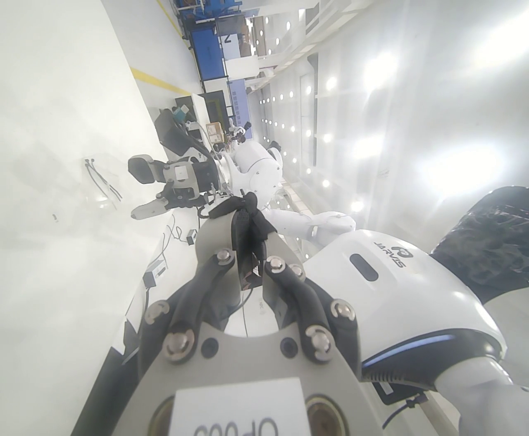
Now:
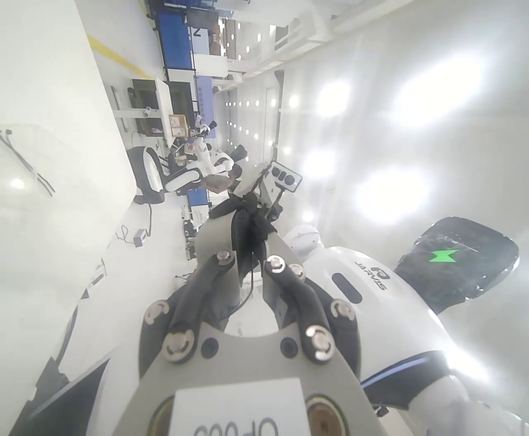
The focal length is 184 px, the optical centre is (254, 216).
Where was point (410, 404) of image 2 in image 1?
[436, 383]
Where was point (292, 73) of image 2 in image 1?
[327, 54]
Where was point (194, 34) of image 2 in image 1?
[225, 41]
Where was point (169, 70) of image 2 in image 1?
[205, 82]
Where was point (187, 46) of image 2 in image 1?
[219, 55]
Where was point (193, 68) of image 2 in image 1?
[226, 75]
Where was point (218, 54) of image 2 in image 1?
[248, 55]
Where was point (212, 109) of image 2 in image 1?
[247, 110]
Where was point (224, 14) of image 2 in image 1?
[251, 13]
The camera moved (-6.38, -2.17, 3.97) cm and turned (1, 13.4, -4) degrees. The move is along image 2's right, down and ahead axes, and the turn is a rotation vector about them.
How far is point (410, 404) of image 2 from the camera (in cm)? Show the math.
Match in image 1: (436, 383)
Lens distortion: small
Without the rotation = (436, 383) rotated by (-1, -13.4, 4) degrees = (358, 370)
Parallax in x = 358 − 410 = -52 px
Pixels from centre = 358 − 254 = 104 px
Depth = (focal length × move right − pixels from centre × move ahead) / parallax = (184 × (-6.38) − 104 × 3.97) / (-52) = (-1173.92 − 412.88) / (-52) = -1586.8 / (-52) = 30.5 cm
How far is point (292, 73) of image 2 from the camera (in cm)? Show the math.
Match in image 1: (327, 54)
Lens distortion: small
Without the rotation = (327, 54) rotated by (-1, -13.4, 4) degrees = (290, 74)
Parallax in x = 290 − 292 = -2 px, too small to triangulate
Depth ≈ 528.8 cm
